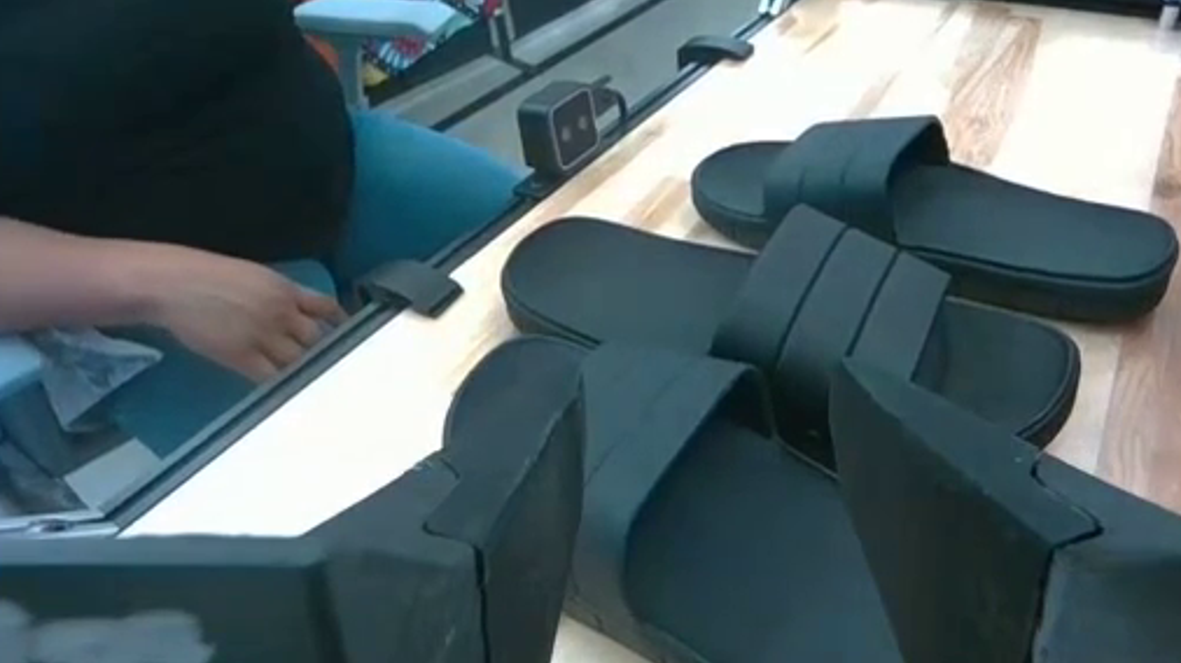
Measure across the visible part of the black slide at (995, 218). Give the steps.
Physical span ≈ 23.6 cm
Opposite edges: (717, 152), (1176, 261)
Span in pixels = √((1176 − 717)² + (261 − 152)²) = 472 px
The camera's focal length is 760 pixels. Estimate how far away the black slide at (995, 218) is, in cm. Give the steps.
Distance from the camera = focal length × physical span / span in pixels = 760 × 23.6 / 472 = 38.0 cm
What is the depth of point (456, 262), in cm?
42.7
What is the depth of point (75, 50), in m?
0.47
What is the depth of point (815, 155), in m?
0.39
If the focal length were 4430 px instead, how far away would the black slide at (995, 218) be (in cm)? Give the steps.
Distance from the camera = focal length × physical span / span in pixels = 4430 × 23.6 / 472 = 221.5 cm
